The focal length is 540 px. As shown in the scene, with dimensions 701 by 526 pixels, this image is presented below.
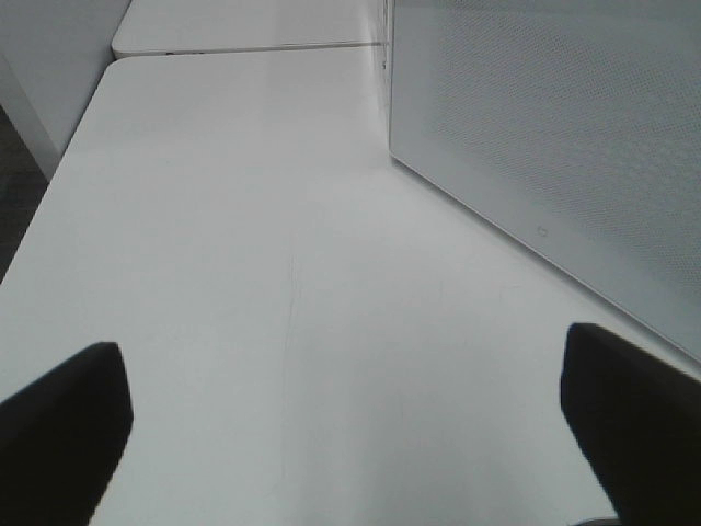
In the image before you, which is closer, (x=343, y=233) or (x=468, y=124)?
(x=468, y=124)

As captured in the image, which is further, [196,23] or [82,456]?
[196,23]

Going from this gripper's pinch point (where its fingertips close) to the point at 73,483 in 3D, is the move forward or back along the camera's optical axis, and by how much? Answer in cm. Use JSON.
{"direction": "back", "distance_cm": 2.2}

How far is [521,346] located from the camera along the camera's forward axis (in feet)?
1.339

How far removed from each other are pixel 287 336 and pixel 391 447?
11.5cm

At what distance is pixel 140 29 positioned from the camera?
75.4 centimetres

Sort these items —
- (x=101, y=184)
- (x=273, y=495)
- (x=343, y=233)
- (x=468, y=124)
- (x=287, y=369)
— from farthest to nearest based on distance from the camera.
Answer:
(x=101, y=184) > (x=343, y=233) > (x=468, y=124) > (x=287, y=369) > (x=273, y=495)

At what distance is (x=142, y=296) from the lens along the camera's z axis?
45.4 centimetres

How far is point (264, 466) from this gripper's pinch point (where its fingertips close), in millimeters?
270

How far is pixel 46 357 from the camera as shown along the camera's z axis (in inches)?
16.48

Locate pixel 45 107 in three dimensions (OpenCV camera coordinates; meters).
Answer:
(-0.308, -0.133, 0.555)

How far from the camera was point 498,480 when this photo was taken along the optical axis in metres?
0.346

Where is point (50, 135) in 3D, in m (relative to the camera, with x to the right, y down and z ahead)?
(-0.309, -0.108, 0.566)

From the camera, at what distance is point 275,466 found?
357 millimetres

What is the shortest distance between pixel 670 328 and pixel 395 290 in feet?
0.673

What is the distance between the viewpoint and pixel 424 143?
19.67 inches

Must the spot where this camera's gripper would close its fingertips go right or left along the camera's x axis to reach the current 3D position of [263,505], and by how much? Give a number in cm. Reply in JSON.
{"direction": "left", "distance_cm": 5.3}

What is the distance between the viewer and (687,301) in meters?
0.376

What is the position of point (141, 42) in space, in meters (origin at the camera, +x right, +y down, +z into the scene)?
(-0.276, -0.263, 0.729)

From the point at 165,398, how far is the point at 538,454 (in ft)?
0.850

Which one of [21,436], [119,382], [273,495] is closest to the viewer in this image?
[21,436]

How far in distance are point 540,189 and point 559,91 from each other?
3.26 inches

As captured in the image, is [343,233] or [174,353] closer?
[174,353]

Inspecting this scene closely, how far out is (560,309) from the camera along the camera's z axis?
42.8cm

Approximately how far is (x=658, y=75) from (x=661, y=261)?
0.429 feet

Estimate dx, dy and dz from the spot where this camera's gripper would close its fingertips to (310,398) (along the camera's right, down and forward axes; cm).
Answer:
(-2.7, 8.2, 26.7)

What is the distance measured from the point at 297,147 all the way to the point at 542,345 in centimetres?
31.5
